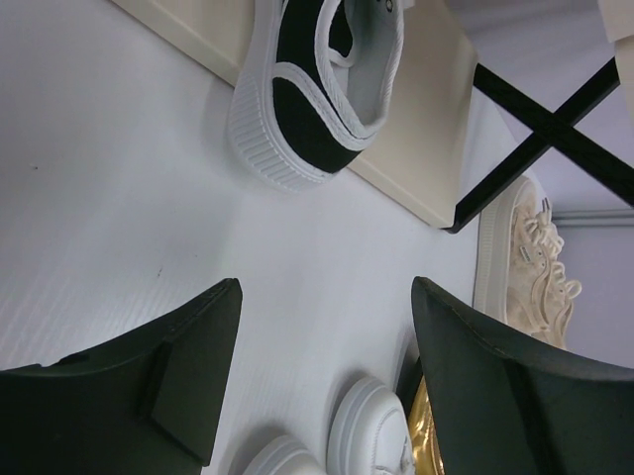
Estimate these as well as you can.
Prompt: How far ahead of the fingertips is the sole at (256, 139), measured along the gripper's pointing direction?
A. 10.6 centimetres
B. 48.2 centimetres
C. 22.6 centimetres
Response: A

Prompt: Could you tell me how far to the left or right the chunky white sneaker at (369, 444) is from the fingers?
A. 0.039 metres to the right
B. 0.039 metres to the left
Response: A

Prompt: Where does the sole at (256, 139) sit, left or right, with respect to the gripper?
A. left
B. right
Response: A

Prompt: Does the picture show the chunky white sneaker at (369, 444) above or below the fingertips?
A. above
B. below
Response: B

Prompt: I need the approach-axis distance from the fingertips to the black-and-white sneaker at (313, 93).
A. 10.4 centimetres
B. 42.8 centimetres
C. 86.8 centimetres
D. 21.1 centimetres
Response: A

